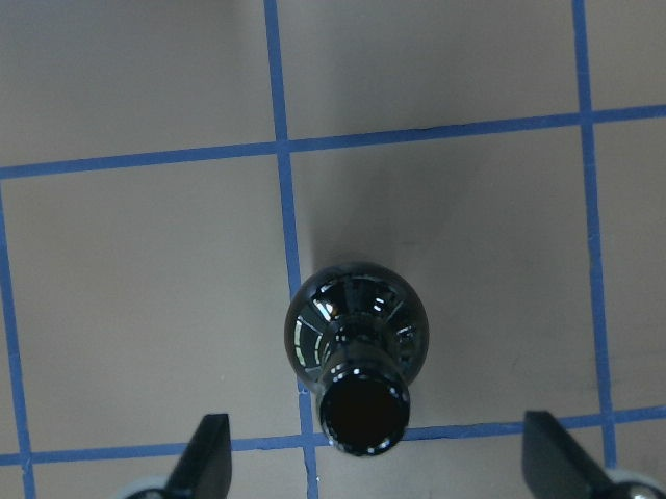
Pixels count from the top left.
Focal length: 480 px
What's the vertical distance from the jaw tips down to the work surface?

The tips are 22.7 cm up.

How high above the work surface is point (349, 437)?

It's 25.0 cm up.

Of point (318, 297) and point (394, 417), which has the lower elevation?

It's point (318, 297).

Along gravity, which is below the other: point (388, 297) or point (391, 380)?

It's point (388, 297).

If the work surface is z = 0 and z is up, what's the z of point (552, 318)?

It's 0.0 cm up.

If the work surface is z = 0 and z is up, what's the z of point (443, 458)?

It's 0.0 cm up.

